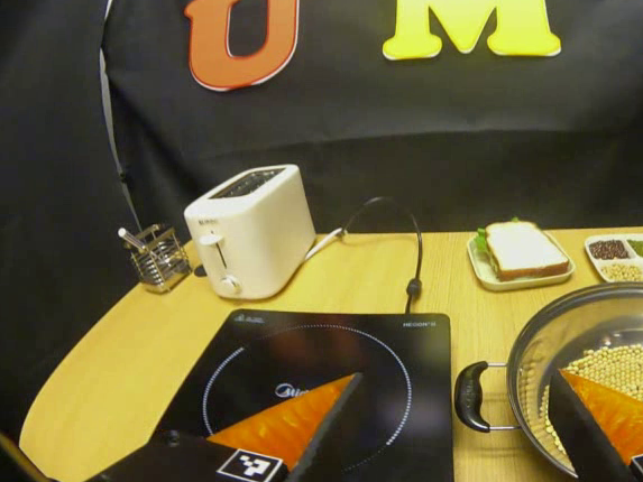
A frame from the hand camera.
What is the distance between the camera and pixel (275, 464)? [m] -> Depth: 0.082 m.
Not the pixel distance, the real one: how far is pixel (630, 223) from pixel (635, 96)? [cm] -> They're about 31.9 cm apart.
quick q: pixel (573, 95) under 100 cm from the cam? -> yes
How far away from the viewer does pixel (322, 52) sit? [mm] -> Depth: 616 mm.
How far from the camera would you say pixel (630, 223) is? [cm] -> Looks like 54.6 cm.
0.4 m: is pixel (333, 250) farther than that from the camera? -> yes
